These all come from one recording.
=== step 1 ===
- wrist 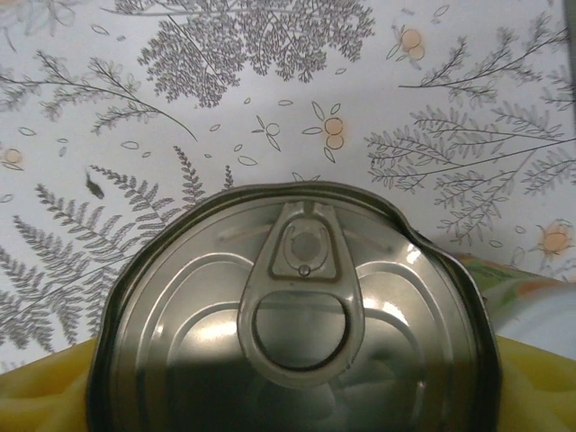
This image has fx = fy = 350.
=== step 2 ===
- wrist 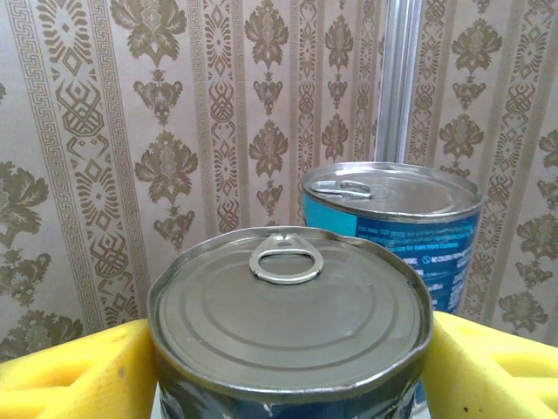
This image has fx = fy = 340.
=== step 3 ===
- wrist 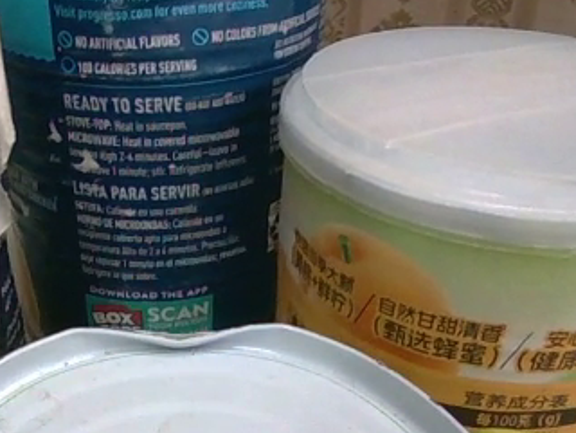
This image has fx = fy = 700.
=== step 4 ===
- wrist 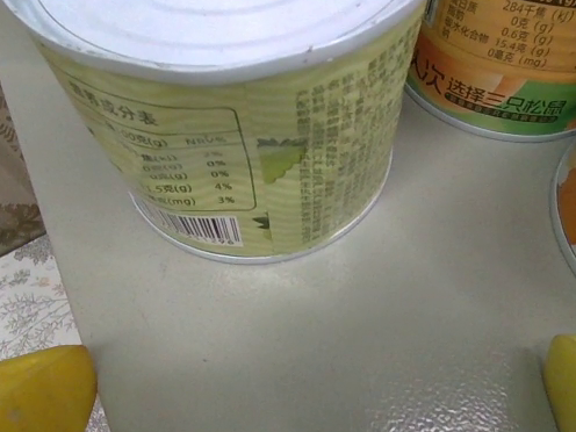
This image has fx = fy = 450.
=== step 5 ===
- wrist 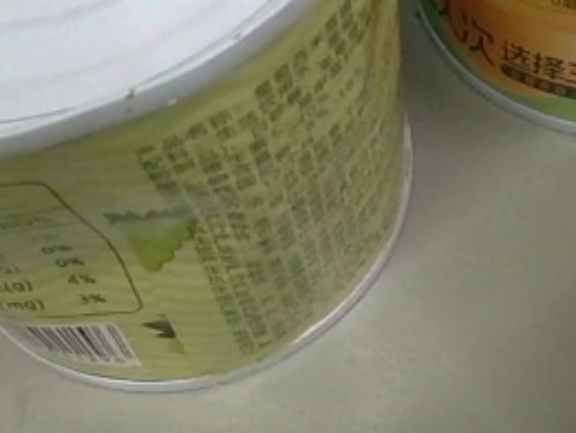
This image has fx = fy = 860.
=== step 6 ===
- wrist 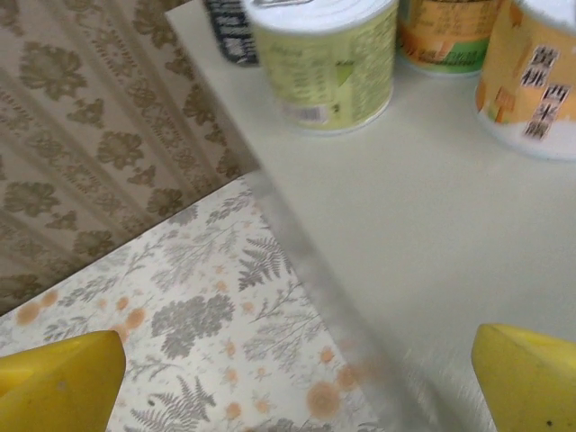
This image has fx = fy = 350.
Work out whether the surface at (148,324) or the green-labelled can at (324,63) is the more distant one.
the surface at (148,324)
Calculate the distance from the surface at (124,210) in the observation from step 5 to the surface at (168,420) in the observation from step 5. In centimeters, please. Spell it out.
five centimetres
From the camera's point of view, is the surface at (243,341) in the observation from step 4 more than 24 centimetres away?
no
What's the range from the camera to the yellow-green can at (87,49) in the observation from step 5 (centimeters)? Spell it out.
eight centimetres
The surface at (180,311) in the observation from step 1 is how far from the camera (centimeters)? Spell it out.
seven centimetres
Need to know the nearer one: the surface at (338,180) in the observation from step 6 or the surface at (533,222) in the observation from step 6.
the surface at (533,222) in the observation from step 6
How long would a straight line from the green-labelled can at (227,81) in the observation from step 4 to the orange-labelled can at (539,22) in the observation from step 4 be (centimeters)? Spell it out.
seven centimetres
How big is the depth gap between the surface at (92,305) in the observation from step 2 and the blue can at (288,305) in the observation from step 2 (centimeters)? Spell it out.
twenty-four centimetres
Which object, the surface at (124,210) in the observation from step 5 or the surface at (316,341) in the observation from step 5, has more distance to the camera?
the surface at (316,341) in the observation from step 5
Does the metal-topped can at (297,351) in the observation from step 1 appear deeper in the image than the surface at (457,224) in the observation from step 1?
no
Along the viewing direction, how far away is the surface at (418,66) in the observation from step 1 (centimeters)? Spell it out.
eighteen centimetres
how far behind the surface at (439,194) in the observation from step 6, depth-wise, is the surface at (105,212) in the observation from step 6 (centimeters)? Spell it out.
forty-two centimetres
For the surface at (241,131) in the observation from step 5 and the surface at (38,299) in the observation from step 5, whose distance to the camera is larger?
the surface at (38,299) in the observation from step 5
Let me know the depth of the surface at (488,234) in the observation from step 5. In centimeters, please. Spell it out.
thirteen centimetres
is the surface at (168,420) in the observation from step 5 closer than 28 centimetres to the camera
yes
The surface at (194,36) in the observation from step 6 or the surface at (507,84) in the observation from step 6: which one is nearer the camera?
the surface at (507,84) in the observation from step 6
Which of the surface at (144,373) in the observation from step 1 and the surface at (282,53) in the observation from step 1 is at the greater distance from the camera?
the surface at (282,53) in the observation from step 1
